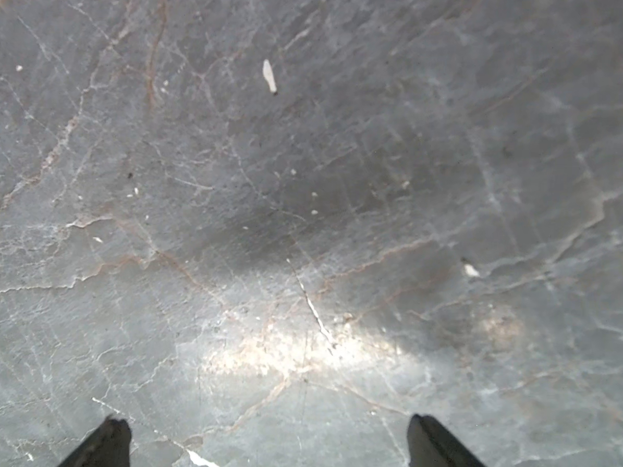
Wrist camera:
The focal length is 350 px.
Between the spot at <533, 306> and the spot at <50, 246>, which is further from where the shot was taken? the spot at <50, 246>
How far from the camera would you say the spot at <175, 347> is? 13.8 cm
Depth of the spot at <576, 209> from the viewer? 10.4 cm
